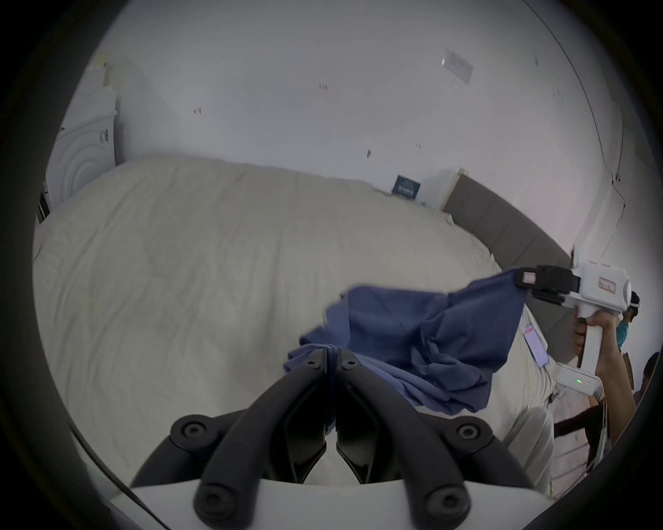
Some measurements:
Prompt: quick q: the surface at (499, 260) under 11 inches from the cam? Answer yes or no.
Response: No

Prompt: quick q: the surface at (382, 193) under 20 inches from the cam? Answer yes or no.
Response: No

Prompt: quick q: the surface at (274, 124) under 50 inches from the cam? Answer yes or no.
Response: Yes

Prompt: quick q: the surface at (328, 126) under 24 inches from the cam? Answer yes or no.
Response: No

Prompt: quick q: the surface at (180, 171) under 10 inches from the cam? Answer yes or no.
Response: No

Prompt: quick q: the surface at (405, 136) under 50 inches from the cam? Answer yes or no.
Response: Yes

